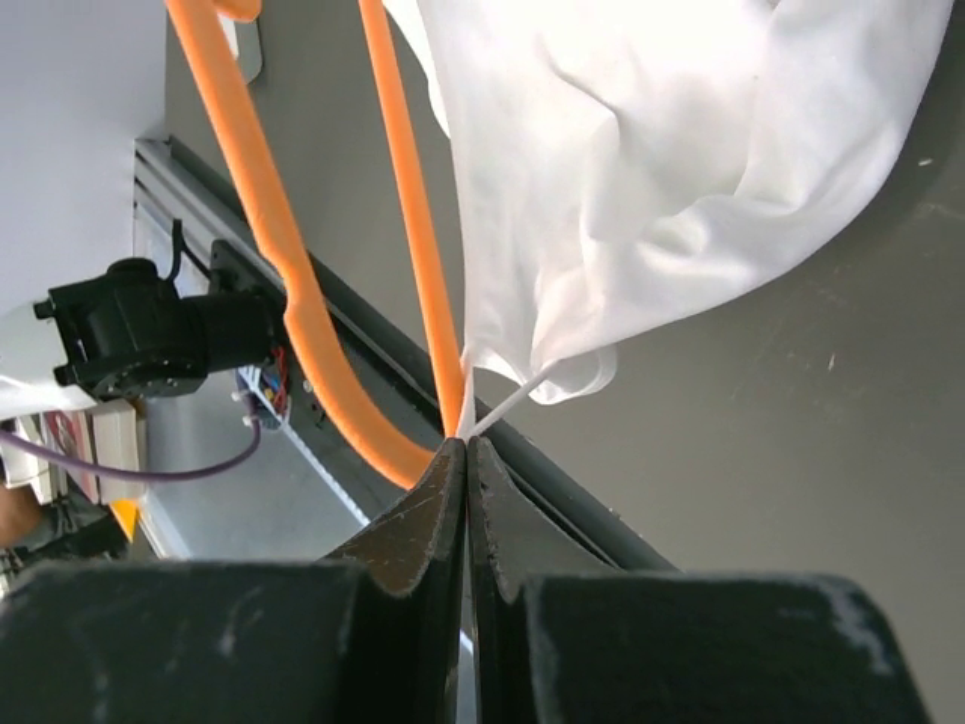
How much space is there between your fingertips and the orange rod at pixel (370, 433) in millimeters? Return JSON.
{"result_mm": 29}
